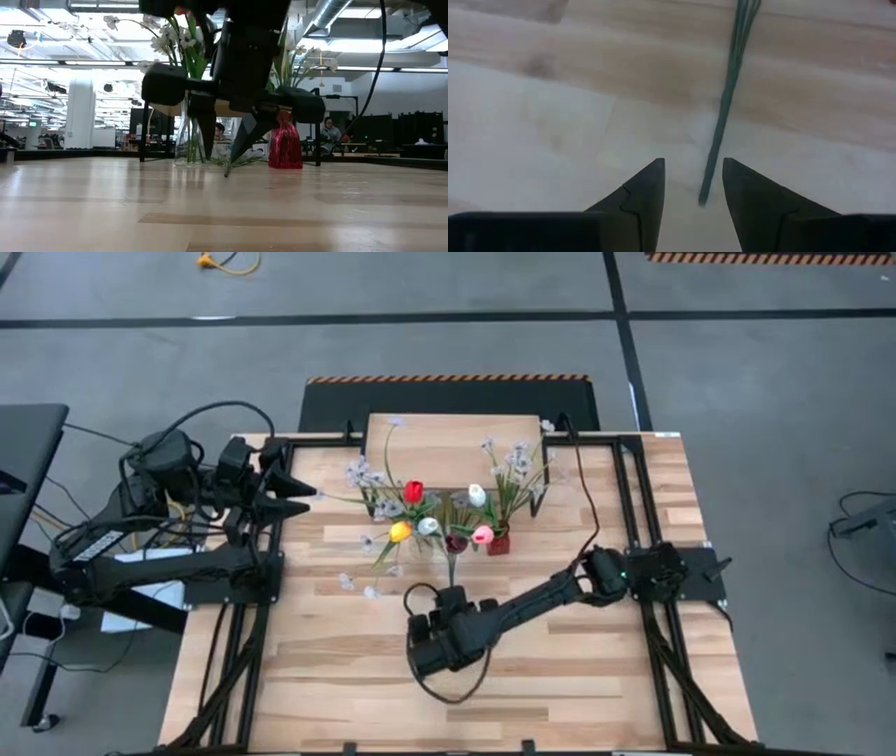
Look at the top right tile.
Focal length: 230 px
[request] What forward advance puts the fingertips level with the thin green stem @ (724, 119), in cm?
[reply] 3.1 centimeters
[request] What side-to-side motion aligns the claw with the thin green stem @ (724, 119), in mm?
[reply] Right: 19 millimeters
